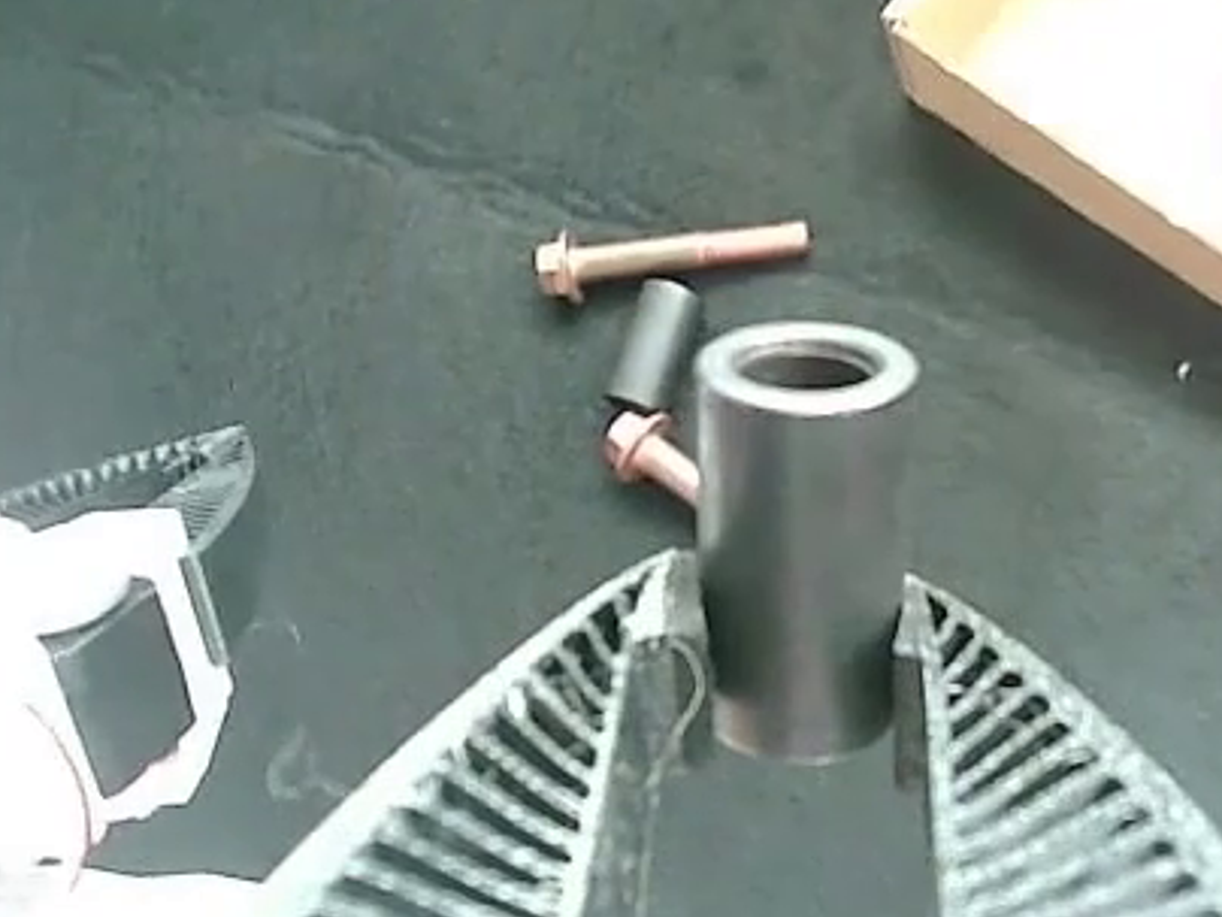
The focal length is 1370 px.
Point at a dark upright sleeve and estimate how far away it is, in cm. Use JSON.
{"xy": [803, 519], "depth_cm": 11.9}
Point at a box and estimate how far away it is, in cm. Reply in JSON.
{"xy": [1102, 183], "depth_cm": 34.2}
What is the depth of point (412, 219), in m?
0.410
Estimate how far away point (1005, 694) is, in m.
0.111
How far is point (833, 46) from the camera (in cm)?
40.3
